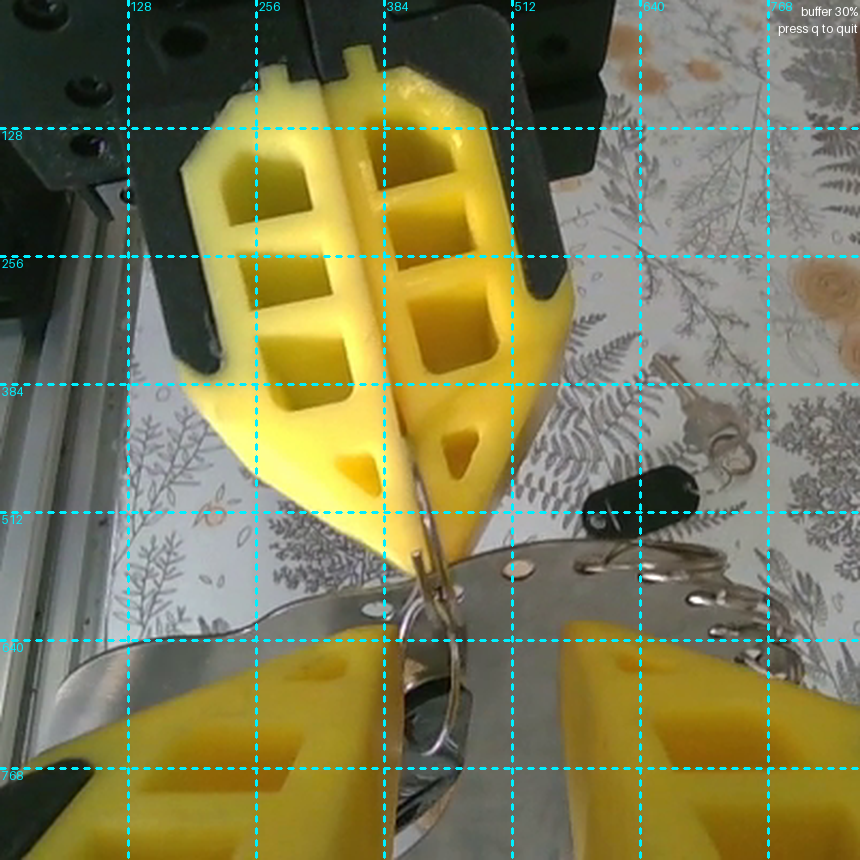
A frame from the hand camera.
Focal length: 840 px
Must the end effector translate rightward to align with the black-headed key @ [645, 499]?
yes

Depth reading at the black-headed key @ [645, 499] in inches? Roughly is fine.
Approximately 13 inches.

